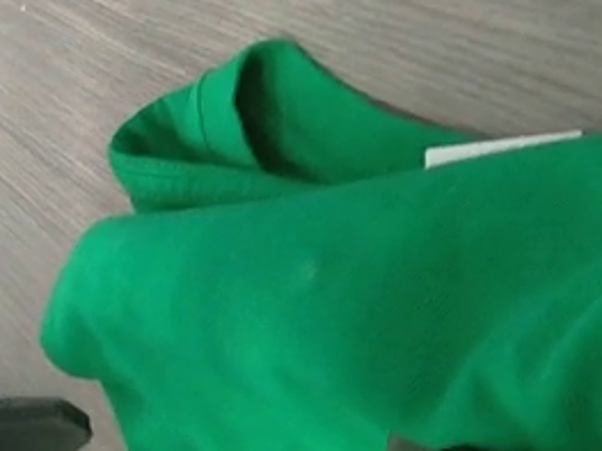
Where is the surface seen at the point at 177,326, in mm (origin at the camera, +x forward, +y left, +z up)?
(189, 26, -21)

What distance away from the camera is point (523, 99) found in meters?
0.183

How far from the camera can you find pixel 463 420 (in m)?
0.130

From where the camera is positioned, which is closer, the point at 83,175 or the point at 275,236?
the point at 275,236

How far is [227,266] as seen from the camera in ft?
0.582

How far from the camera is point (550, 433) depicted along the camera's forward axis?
0.118 m

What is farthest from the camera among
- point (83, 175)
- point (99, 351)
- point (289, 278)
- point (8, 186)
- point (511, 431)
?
point (8, 186)

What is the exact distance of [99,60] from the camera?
306mm

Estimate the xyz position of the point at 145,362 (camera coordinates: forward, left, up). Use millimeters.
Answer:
(209, 37, -33)

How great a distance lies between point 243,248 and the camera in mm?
177

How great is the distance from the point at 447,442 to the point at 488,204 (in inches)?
1.53

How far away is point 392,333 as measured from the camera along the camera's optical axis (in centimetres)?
14.7

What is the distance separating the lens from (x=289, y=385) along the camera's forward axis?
0.546ft

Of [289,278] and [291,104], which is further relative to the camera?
[291,104]

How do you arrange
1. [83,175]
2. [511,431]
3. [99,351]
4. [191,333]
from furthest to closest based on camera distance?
[83,175], [99,351], [191,333], [511,431]

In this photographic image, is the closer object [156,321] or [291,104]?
[156,321]

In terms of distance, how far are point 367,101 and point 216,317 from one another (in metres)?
0.067

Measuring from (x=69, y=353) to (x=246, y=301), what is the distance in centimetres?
7.7

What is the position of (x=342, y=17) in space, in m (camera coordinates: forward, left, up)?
(0.216, -0.009, 0.048)

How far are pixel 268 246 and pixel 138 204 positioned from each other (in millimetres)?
86

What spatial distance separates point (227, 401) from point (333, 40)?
88mm

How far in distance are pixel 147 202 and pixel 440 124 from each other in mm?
84

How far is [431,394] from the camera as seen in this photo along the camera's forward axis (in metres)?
0.139
